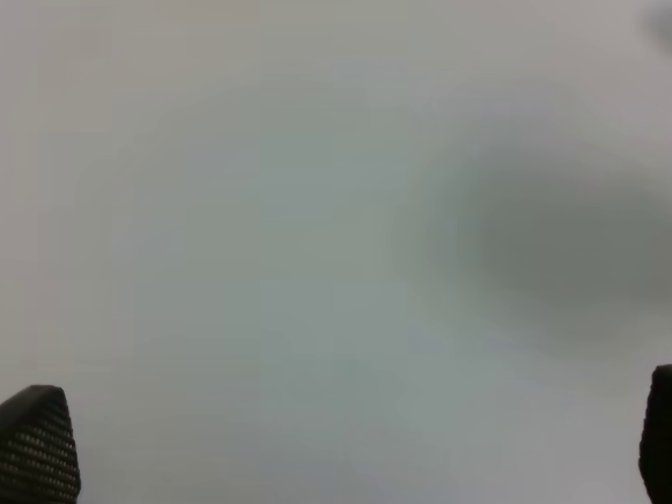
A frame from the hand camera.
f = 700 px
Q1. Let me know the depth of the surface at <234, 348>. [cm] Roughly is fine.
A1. The camera is 39 cm from the surface at <234, 348>.

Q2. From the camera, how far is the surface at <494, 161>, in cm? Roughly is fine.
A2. The camera is 48 cm from the surface at <494, 161>.

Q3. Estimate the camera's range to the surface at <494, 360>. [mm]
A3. Close to 396 mm.

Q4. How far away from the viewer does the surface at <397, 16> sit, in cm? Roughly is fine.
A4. Estimated at 55 cm.

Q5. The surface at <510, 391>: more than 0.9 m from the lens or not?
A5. no

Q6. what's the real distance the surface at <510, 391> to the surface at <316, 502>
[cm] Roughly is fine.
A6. Looks like 12 cm.

